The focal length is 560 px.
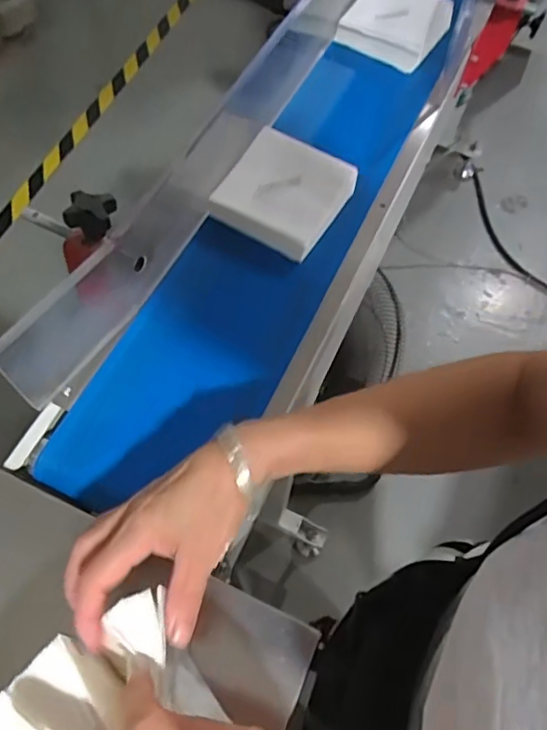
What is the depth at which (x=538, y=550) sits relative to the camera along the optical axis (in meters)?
0.241

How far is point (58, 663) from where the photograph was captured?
0.309 metres

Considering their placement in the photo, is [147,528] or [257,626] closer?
[147,528]

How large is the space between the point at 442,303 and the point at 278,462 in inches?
50.67

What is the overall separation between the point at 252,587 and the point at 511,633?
1076 millimetres

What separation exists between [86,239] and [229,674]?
41.0 centimetres

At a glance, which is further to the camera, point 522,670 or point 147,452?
point 147,452

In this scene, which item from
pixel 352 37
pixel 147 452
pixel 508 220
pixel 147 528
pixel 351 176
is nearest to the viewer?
pixel 147 528

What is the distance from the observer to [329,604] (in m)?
1.263

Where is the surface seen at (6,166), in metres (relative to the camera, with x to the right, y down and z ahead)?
(-0.972, -0.720, 2.051)

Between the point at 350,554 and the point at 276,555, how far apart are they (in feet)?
0.551

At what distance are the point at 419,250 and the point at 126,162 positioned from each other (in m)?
1.020

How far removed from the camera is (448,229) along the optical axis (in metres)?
1.674

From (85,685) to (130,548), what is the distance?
7.4 centimetres

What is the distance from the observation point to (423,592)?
44.0 cm

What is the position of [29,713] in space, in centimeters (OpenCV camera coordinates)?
(-12.8, 18.3, 29.5)

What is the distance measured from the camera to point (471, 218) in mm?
1691

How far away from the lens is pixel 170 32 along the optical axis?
6.584ft

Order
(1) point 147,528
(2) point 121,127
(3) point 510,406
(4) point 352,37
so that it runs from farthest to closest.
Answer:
(2) point 121,127, (4) point 352,37, (3) point 510,406, (1) point 147,528

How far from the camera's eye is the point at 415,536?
4.203 feet

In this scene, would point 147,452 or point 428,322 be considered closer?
point 147,452

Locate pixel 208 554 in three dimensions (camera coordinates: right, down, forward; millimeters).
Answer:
(-41, 119, 353)

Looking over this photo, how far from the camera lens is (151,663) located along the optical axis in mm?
309
